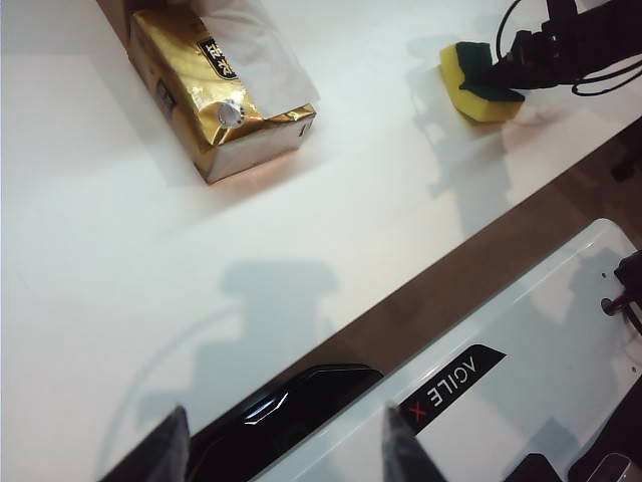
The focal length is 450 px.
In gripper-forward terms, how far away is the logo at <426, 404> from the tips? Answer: Roughly 21.1 cm ahead of the tips.
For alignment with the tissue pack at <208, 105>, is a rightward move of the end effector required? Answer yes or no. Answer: No.
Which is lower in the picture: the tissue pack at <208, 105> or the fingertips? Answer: In the picture, the fingertips appear lower than the tissue pack at <208, 105>.
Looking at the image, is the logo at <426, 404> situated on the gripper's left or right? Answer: Right for the logo at <426, 404>.
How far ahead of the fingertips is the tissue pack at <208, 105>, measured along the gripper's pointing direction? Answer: Still 29.3 cm.
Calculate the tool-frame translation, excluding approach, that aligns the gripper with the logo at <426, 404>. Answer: It's 9.0 cm right and 23.1 cm down in the gripper's frame.
